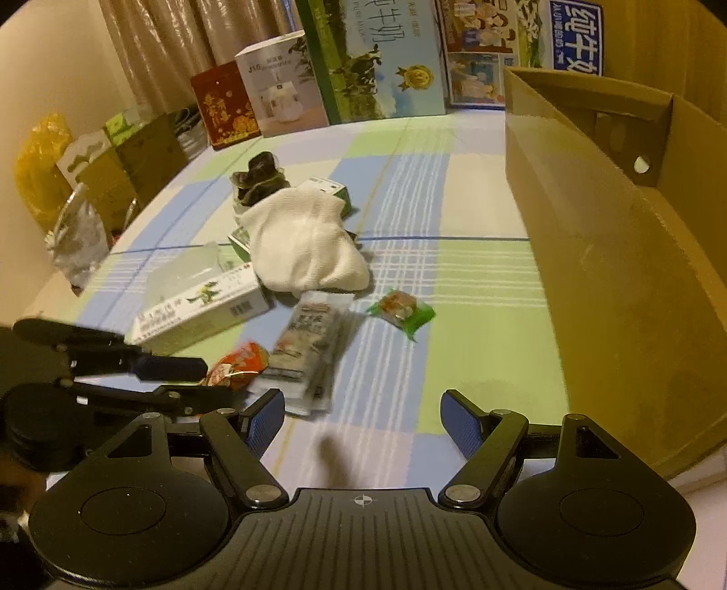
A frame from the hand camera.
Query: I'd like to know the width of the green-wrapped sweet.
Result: 24 millimetres
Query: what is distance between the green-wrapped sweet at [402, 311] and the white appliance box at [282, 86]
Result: 485 millimetres
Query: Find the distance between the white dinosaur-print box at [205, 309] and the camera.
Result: 247 millimetres
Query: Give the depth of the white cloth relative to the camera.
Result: 238 millimetres
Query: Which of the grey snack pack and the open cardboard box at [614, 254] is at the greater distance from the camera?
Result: the grey snack pack
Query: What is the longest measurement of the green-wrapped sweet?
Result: 34 millimetres
